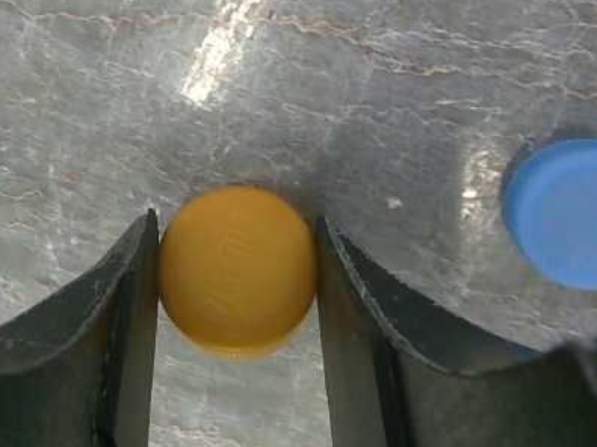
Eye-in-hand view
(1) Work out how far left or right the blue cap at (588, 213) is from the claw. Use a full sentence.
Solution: With respect to the gripper tips, the lateral displacement of the blue cap at (588, 213) is 7.5cm to the right.
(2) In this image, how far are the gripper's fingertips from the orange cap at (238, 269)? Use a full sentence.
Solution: The orange cap at (238, 269) lies roughly 1.4cm from the fingertips.
